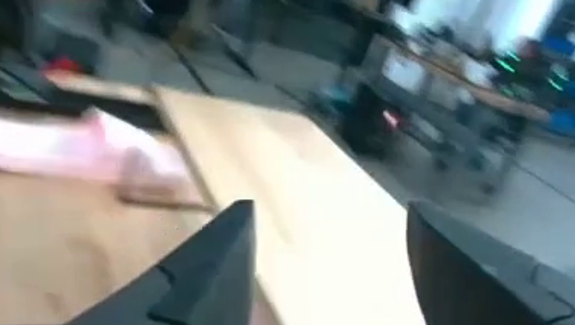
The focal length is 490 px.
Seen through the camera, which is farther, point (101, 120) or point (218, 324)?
point (101, 120)

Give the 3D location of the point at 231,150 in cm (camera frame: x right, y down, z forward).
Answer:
(-5.0, -1.1, 44.2)

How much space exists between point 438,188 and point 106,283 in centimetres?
339.5

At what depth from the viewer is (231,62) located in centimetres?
463.6

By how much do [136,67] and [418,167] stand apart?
2.33 m

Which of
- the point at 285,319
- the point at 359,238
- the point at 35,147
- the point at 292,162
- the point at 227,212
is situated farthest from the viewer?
the point at 35,147

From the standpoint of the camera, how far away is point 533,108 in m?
3.35

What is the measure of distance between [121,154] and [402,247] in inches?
13.92

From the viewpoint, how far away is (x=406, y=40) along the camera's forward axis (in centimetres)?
404.4

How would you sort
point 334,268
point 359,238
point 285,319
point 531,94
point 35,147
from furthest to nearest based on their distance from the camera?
point 531,94 > point 35,147 > point 359,238 > point 334,268 > point 285,319

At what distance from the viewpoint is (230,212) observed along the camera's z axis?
99 mm

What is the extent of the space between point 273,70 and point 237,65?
361 millimetres

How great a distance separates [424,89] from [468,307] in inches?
156.03

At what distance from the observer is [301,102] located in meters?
4.33

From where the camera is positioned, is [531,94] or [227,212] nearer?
[227,212]

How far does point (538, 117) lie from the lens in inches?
133.67

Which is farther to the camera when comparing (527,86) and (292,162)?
(527,86)

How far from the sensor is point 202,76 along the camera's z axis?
4.08 metres

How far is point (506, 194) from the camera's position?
13.179 ft

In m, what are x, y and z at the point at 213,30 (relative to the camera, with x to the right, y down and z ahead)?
(-0.669, -1.195, 4.433)

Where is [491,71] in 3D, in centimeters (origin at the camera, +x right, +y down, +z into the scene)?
(145.4, -64.7, 345.2)

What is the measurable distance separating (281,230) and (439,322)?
25.7 cm

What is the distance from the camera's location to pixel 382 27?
4139 mm
